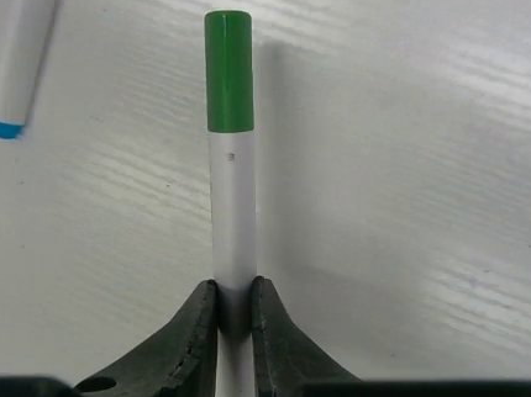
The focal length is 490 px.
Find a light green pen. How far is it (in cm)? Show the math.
Position in the image: (229, 27)
Edges: (212, 219), (254, 218)
Apparent size = √((254 - 212)² + (219 - 218)²) = 42 px
Actual size ≈ 1.1 cm
Depth = focal length · actual size / apparent size = 490 · 1.1 / 42 = 12.8 cm
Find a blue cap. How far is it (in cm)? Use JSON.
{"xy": [6, 131], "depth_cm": 17.5}
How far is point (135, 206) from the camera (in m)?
0.18
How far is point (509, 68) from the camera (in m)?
0.14
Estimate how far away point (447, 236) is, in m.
0.16
